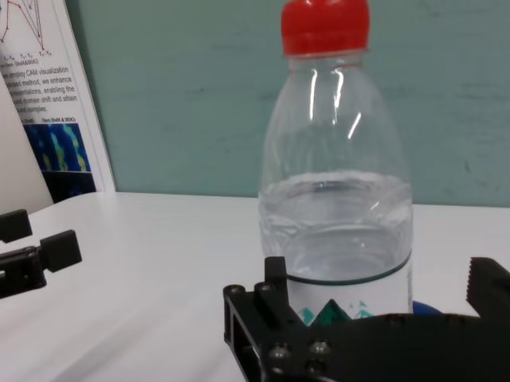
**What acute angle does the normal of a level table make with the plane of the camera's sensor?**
17°

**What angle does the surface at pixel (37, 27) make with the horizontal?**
84°

